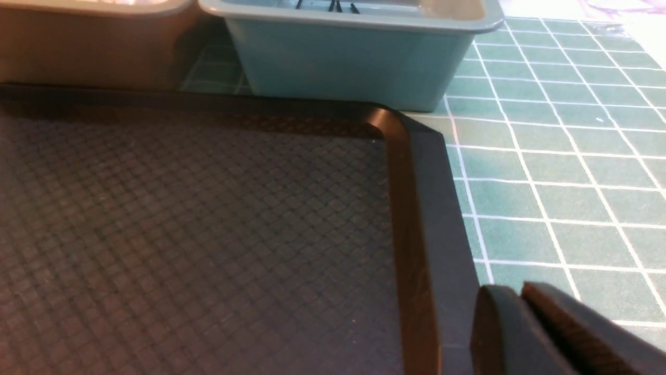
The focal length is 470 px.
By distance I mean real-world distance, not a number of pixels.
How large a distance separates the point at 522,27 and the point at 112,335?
54.5cm

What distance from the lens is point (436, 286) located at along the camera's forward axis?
0.231 m

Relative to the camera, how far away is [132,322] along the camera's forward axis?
0.245 metres

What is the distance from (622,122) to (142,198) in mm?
400

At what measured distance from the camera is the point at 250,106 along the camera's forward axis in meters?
0.398

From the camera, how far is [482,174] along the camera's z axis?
360mm

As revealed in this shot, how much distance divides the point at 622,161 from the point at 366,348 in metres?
0.274

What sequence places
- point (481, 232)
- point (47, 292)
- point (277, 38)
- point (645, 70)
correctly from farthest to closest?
point (645, 70)
point (277, 38)
point (481, 232)
point (47, 292)

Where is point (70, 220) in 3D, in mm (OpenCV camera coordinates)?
(-171, 15, 298)

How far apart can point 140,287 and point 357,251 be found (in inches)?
4.91

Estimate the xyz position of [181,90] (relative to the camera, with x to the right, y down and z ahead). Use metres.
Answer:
(-0.145, -0.095, 0.427)

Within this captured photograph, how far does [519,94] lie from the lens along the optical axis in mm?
454

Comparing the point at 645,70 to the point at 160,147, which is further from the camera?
the point at 645,70

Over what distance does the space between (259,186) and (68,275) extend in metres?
0.126

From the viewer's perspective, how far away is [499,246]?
306mm

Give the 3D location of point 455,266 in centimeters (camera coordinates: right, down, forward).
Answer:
(5.8, 3.6, 24.3)

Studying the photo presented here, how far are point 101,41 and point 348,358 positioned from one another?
30.2 centimetres

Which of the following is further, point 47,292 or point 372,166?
point 372,166

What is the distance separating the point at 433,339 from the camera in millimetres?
215

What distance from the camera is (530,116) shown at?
1.388 ft

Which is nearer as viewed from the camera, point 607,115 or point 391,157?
point 391,157

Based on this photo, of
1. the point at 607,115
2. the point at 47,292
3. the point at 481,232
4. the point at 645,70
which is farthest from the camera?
the point at 645,70

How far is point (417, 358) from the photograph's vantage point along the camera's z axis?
0.225 m
